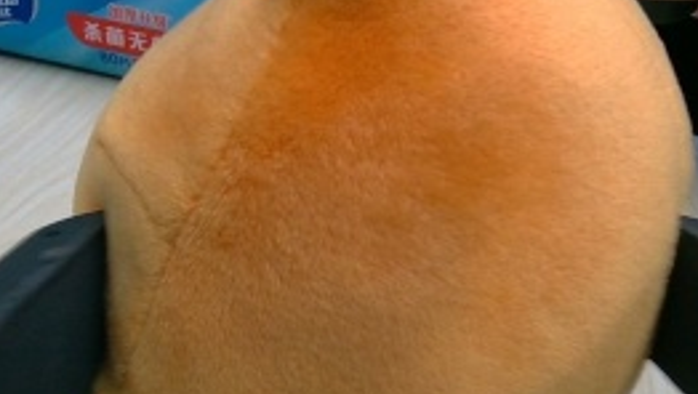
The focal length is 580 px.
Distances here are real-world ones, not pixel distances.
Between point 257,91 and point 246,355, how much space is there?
0.105ft

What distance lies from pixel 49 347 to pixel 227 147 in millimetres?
31

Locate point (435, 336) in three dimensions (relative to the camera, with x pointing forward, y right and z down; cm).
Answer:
(6.8, 1.0, 1.6)

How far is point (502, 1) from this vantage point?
0.070 metres

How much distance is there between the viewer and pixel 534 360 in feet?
0.231

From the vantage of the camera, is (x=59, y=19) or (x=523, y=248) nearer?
(x=523, y=248)

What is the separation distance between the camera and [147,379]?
73 mm

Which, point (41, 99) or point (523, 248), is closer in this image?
point (523, 248)

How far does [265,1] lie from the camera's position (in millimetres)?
73

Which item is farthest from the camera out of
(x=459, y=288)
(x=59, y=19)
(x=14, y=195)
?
(x=59, y=19)

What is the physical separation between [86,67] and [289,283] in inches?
8.81

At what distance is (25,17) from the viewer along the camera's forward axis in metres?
0.237

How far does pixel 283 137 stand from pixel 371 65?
0.014m

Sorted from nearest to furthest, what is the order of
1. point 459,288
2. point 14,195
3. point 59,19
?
point 459,288, point 14,195, point 59,19

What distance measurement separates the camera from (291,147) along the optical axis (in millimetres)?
70

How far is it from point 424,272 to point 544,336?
0.017 metres

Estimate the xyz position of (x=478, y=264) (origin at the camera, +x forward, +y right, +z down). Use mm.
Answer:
(69, 15, 8)

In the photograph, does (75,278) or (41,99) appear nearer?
(75,278)

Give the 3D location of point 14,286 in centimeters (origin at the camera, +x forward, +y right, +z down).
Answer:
(6.3, -3.7, 1.0)

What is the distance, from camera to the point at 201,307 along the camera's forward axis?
0.071 metres

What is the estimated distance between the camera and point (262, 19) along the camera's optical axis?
0.237 ft

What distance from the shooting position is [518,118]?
0.070 meters
